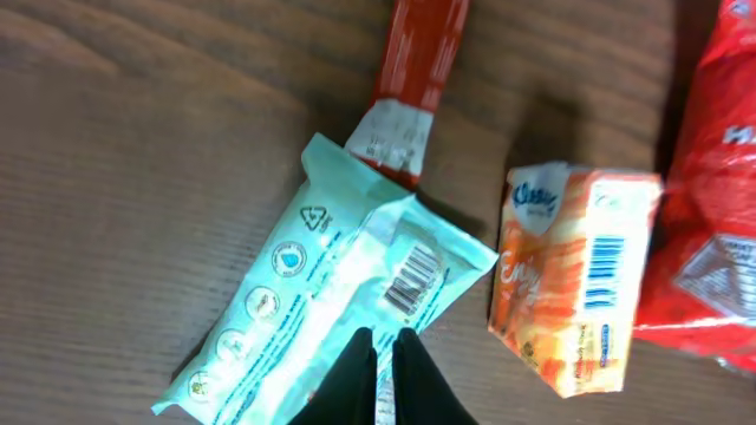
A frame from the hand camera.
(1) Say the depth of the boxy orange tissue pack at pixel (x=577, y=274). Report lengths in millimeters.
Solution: Around 121 mm.
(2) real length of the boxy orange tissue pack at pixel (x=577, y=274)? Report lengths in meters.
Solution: Around 0.074 m.
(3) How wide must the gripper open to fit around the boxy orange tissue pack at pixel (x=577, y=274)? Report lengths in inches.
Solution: Around 2.1 in.
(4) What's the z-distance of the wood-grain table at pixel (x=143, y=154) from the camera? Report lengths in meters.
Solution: Around 0.151 m.
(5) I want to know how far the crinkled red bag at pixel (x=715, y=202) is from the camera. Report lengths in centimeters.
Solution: Around 13.9 cm.
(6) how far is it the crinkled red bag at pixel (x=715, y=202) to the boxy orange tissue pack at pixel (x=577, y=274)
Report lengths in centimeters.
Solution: Around 6.7 cm.
